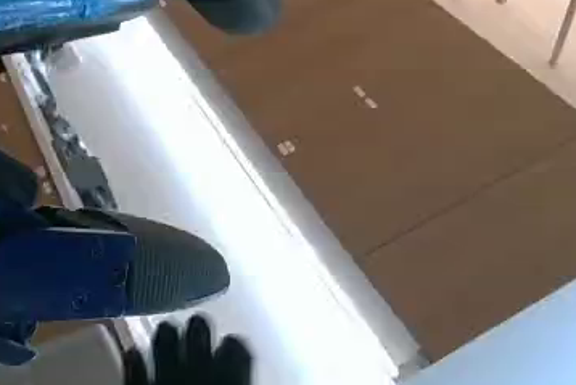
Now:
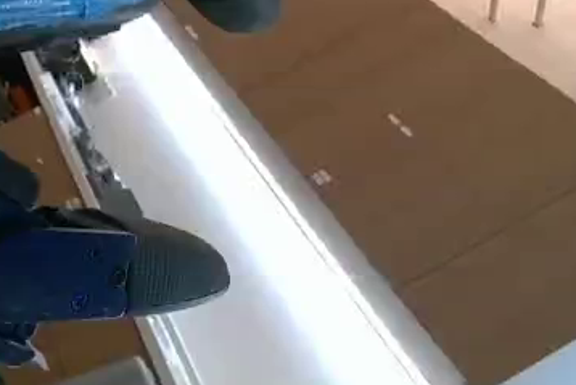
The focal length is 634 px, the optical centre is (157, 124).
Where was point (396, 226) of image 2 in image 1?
[358, 197]
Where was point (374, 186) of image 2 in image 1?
[337, 157]
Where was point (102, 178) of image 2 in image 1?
[67, 146]
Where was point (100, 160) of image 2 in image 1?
[66, 128]
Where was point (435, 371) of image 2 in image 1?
[391, 338]
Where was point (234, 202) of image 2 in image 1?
[199, 171]
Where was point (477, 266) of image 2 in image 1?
[434, 237]
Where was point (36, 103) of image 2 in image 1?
[1, 70]
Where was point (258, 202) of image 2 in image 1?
[223, 172]
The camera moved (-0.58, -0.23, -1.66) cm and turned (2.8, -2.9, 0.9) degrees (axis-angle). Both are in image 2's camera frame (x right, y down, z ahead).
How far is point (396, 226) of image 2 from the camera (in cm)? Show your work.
In image 1: (358, 197)
Lens distortion: small
With the camera's turn undone = (358, 197) rotated by (-2.8, 2.9, -0.9) degrees = (397, 227)
Parallax in x = 397 − 396 = 1 px, too small to triangulate
Estimated depth ≈ 193.8 cm
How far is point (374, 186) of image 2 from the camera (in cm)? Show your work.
In image 1: (337, 157)
Lens distortion: small
With the camera's turn undone = (337, 157) rotated by (-2.8, 2.9, -0.9) degrees = (374, 186)
Parallax in x = 374 − 374 = 0 px, too small to triangulate
Estimated depth ≈ 205.5 cm
